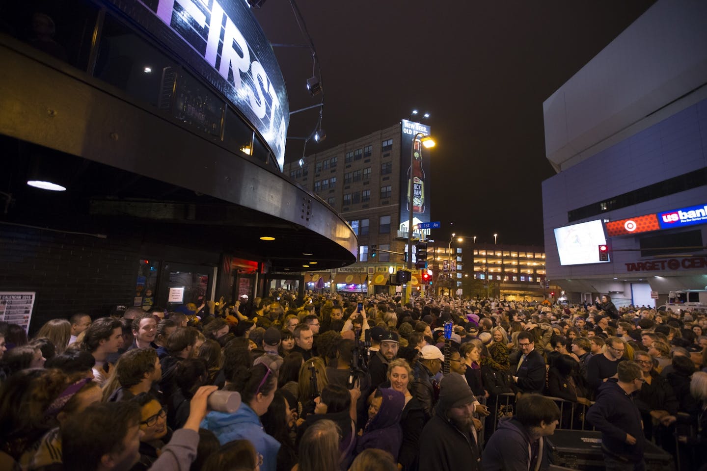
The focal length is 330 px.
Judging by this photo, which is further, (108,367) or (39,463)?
(108,367)

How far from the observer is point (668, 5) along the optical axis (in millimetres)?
37281

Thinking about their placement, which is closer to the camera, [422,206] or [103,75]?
[103,75]

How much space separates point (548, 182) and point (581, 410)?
53.2m

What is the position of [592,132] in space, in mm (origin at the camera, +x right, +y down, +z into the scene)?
(33193, -14294, 46344)

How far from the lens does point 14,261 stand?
5863 mm

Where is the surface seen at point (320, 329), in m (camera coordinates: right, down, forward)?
(-0.94, 2.68, 9.45)

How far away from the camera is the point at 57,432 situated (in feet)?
6.66

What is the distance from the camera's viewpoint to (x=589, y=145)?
48094 mm

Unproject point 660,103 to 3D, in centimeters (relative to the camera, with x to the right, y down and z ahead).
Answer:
(3462, -1492, 3759)

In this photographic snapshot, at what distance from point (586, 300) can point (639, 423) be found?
5041cm

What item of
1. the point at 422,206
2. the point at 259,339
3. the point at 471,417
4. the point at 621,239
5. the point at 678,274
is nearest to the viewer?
the point at 471,417

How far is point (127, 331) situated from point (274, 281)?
4684cm

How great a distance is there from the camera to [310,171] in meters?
66.4

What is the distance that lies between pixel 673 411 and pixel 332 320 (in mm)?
6843

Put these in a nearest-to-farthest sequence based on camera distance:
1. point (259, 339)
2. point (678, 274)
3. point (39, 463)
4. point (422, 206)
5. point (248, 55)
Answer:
1. point (39, 463)
2. point (259, 339)
3. point (248, 55)
4. point (678, 274)
5. point (422, 206)

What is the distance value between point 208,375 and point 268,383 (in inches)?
73.3

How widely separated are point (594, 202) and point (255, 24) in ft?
150

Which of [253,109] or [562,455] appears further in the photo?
[253,109]

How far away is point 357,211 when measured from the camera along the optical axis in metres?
56.1

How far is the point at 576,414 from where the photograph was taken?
6.13 m

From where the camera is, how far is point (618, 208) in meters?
38.2

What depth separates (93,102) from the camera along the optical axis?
2969 millimetres
